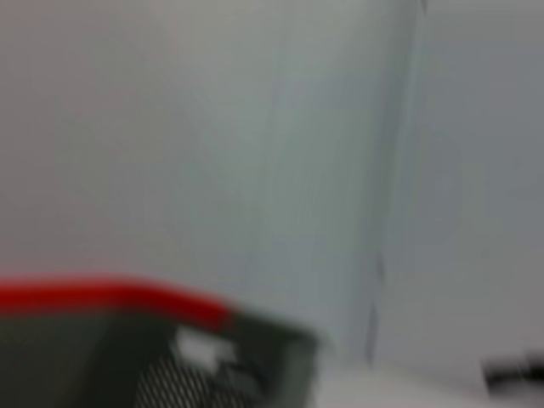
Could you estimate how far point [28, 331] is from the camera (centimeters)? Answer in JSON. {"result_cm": 44.9}
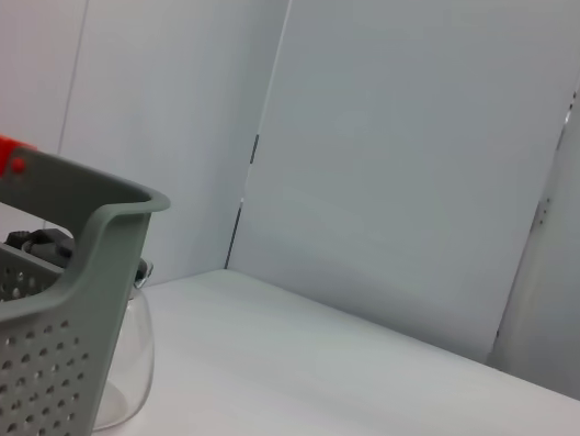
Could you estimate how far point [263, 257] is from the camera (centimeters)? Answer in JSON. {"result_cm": 101.0}
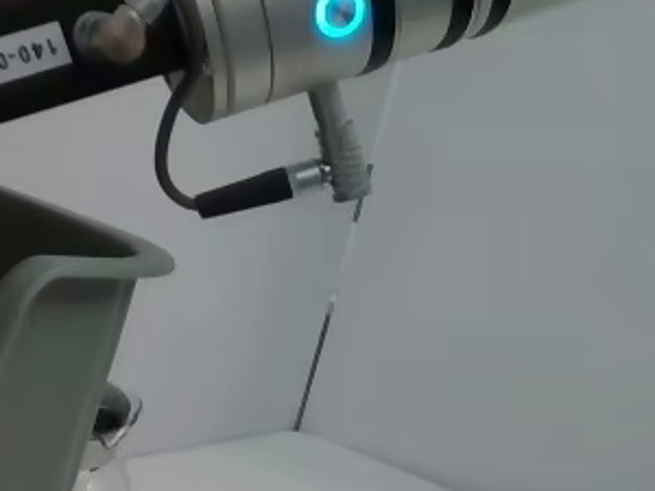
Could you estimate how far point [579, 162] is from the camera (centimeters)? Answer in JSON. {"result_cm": 94.4}
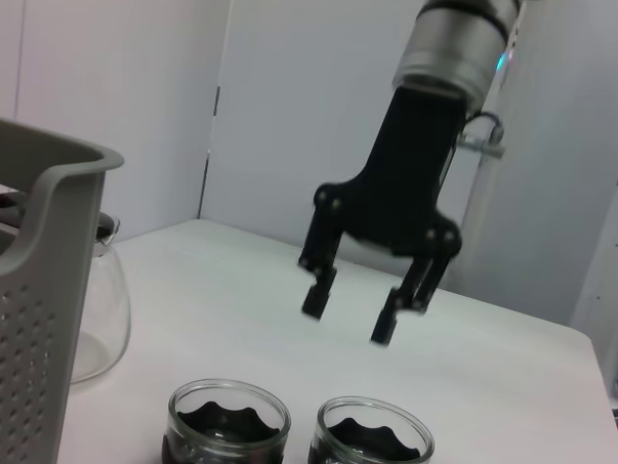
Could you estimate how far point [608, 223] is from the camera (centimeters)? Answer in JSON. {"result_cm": 93.8}
